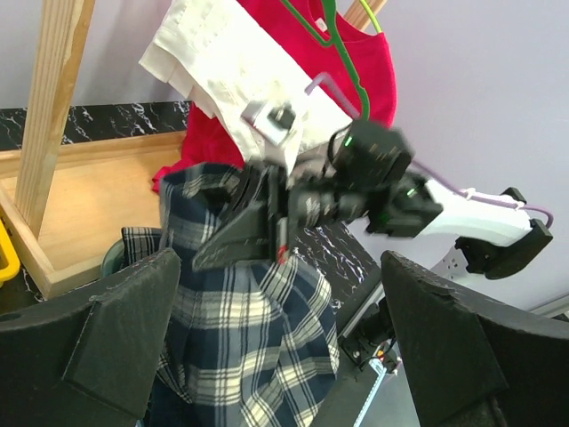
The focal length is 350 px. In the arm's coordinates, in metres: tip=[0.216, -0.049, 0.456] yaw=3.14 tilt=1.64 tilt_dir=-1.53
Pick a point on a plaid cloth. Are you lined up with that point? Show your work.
Plaid cloth: at (250, 355)
Spot straight below the gripper: below the image
Offset right in the image ≈ 0.104 m
Offset up in the image ≈ 0.066 m
Image right, in the arm's axes = (cos(yaw), sin(yaw)) = (cos(3.14), sin(3.14)) = (-1.000, 0.002)
Image up, in the arm's axes = (-sin(yaw), cos(yaw)) = (-0.002, -1.000)
Move = offset right * image right + offset up * image up = 0.104 * (-1.000, 0.002) + 0.066 * (-0.002, -1.000) = (-0.104, -0.066) m
Target = tip + move = (0.216, -0.049) + (-0.104, -0.066) = (0.112, -0.115) m
Distance to move = sqrt((-0.104)^2 + (-0.066)^2) = 0.123 m
Lined up (within 0.02 m)? 0.123 >= 0.02, so no
